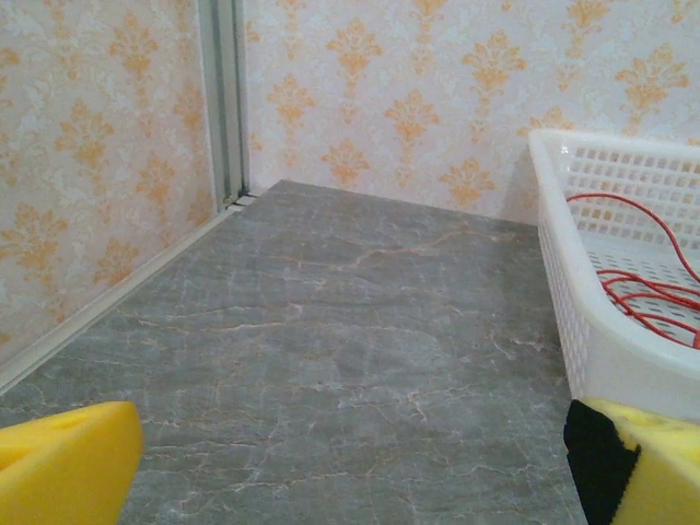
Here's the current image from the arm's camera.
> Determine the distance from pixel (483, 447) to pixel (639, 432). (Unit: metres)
0.173 metres
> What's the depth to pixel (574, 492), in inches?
8.3 inches
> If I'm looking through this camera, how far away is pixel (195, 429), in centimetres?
22.7 centimetres
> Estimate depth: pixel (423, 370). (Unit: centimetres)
27.6 centimetres
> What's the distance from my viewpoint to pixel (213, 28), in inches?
17.8 inches
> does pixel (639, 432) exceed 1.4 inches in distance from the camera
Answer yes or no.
yes
